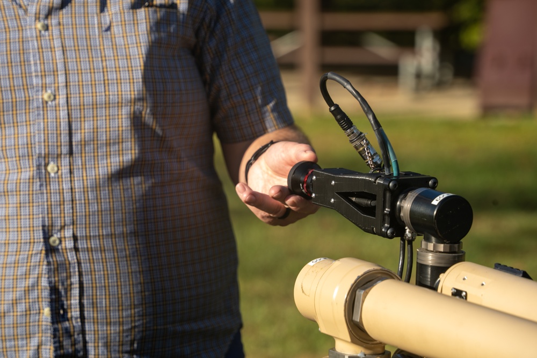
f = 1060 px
- depth reading for the black elastic wristband at pixel <255, 158>: 1.41 metres
- lens-to-point <326, 275> distance: 1.06 metres
- camera-to-point <44, 284> distance: 1.32 metres
- measured depth of point <241, 64>: 1.44 metres
- point <12, 33> z-depth: 1.34 metres
